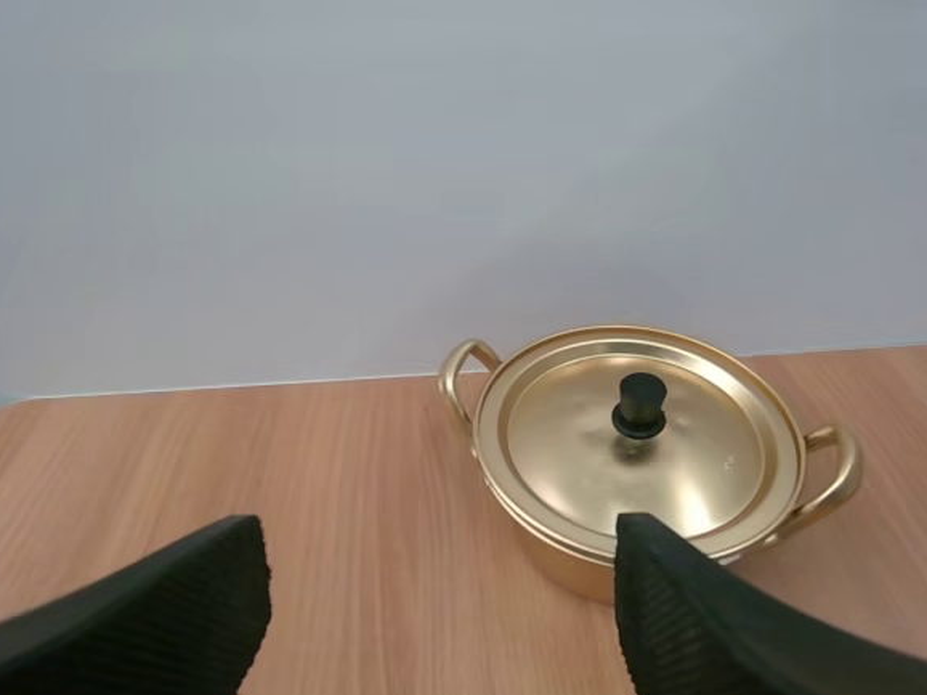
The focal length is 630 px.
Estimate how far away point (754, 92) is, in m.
0.353
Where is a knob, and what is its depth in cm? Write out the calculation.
Pixel: (639, 406)
Endpoints: (639, 373), (639, 440)
Apparent size = 440 - 373 = 67 px
Actual size ≈ 3.4 cm
Distance = focal length · actual size / apparent size = 630 · 3.4 / 67 = 32.0 cm
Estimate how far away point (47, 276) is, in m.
0.395
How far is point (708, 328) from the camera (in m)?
0.466
